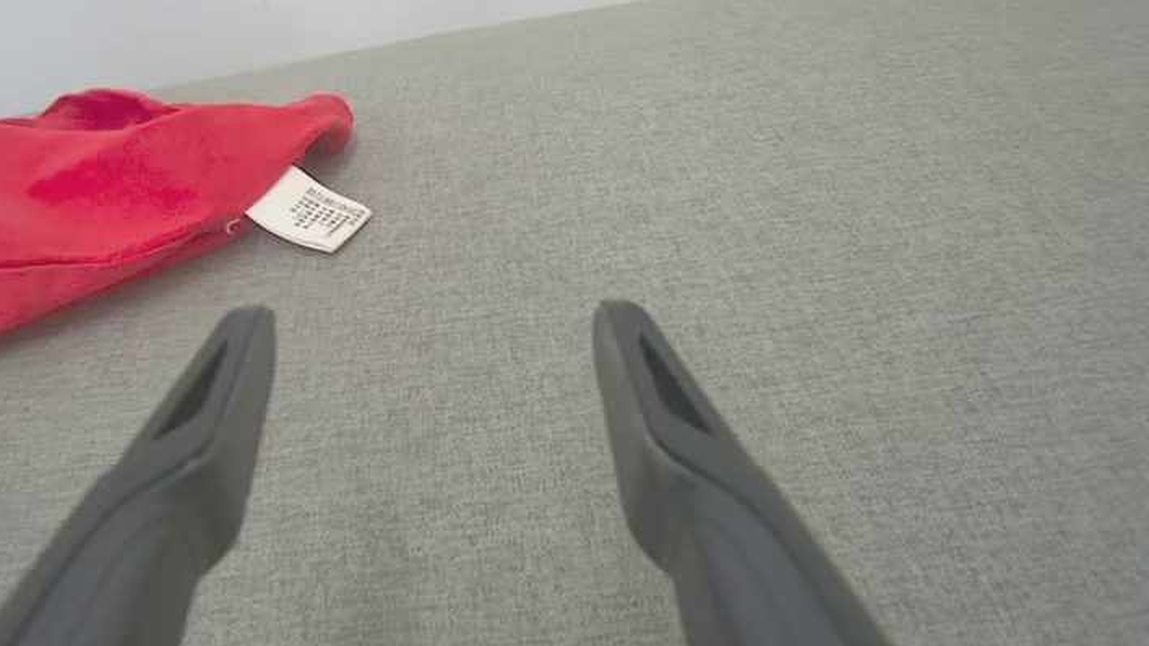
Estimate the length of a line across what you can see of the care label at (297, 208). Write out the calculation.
Physical size ≈ 3.2 cm
Opposite edges: (268, 191), (350, 238)
Apparent size = √((350 − 268)² + (238 − 191)²) = 95 px
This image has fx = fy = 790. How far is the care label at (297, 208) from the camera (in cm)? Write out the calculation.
Depth = focal length × physical size / apparent size = 790 × 3.2 / 95 = 26.6 cm
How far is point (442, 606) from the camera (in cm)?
15.9
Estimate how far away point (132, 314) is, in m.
0.24
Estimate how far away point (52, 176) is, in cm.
24.7
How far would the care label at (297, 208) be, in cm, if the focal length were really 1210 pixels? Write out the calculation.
Depth = focal length × physical size / apparent size = 1210 × 3.2 / 95 = 40.8 cm
